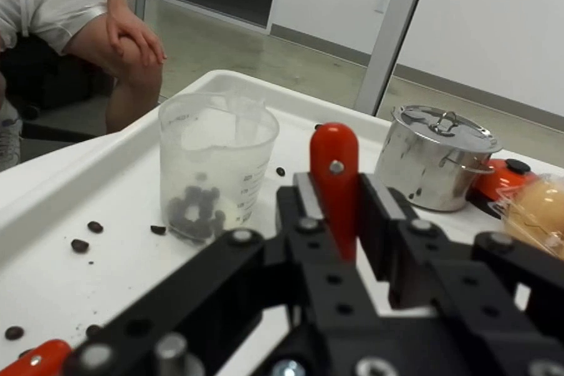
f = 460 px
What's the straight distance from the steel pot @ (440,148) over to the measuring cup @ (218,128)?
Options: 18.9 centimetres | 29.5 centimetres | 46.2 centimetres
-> 18.9 centimetres
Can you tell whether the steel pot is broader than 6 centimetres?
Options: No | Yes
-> Yes
